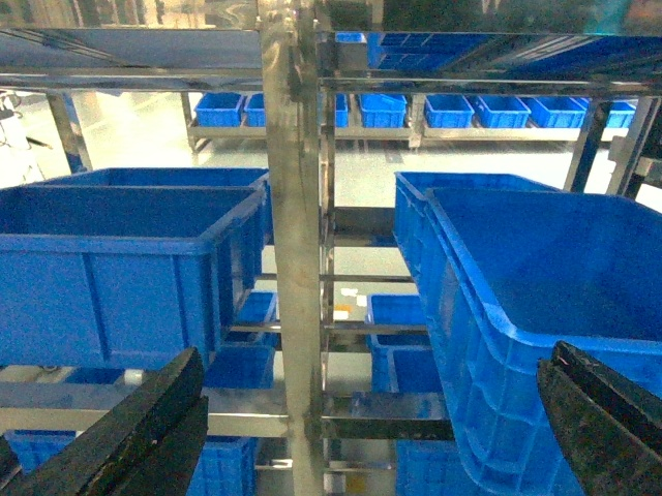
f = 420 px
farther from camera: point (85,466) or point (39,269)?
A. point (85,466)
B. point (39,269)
B
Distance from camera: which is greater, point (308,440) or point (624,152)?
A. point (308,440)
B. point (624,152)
B
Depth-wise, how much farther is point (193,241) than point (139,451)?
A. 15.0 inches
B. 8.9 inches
A
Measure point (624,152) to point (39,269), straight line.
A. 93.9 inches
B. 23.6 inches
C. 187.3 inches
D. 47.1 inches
D
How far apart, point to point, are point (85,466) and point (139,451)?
0.4 inches.
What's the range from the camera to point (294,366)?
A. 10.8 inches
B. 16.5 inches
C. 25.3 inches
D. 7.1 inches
B
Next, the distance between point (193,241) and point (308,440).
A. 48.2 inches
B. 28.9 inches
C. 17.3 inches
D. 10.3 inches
D
